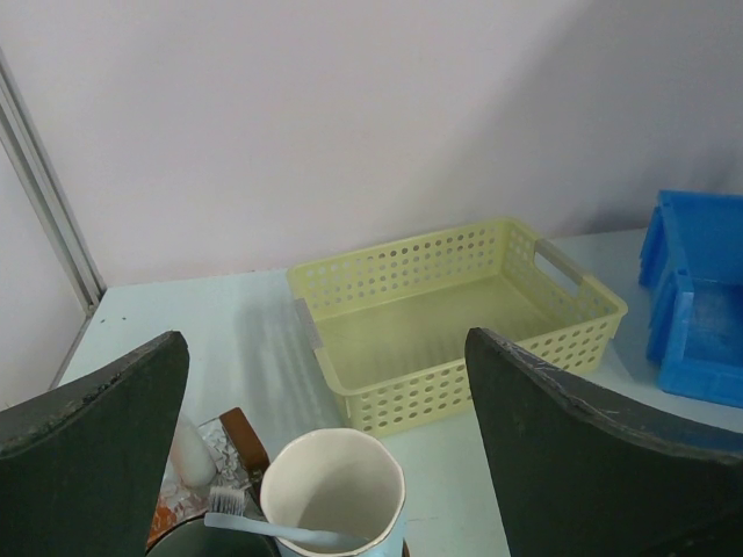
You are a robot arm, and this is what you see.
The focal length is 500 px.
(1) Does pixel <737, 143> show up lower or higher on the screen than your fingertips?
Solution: higher
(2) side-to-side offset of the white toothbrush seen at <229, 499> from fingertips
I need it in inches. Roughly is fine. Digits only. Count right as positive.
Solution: -2
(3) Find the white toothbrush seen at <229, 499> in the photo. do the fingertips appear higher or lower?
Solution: higher
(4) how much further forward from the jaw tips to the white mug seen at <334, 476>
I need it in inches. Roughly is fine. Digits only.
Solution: 1
